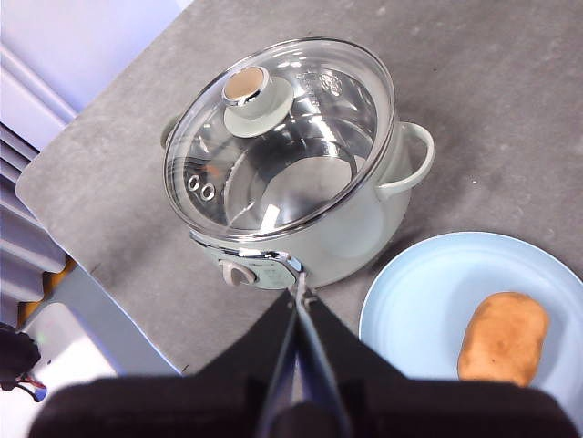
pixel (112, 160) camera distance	68.0cm
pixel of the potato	(503, 337)
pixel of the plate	(410, 302)
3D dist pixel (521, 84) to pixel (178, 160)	41.0cm
